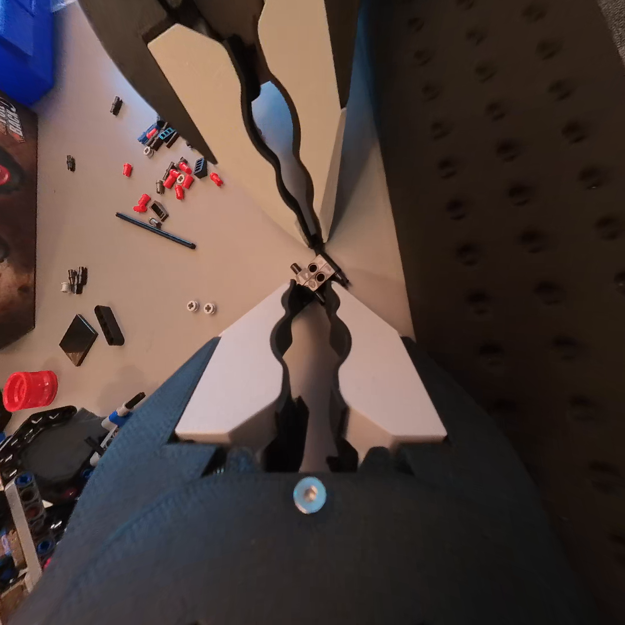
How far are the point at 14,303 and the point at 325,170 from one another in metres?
0.305

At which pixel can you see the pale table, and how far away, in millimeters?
[236,270], 179 millimeters

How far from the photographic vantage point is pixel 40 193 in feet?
0.912

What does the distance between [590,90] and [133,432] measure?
0.203 metres

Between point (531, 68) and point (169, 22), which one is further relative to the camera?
point (531, 68)

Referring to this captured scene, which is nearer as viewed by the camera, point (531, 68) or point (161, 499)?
point (161, 499)

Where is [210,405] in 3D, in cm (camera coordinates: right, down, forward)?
(-2.7, 2.5, 7.0)

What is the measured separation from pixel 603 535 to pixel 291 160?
22.7 centimetres

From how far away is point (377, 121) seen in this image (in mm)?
154

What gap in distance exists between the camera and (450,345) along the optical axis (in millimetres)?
114

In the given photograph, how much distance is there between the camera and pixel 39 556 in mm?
118

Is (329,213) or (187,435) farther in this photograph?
(329,213)

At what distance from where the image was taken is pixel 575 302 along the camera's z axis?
9.9cm

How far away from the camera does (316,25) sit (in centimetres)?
9.1

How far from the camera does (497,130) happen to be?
118 mm

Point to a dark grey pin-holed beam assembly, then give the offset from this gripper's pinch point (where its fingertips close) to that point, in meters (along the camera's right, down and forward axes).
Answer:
(316, 272), offset (0.002, -0.008, 0.000)

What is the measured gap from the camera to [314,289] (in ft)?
0.497

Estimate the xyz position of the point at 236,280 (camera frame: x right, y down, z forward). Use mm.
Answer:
(-52, -22, 178)

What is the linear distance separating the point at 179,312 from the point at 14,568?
5.81 inches
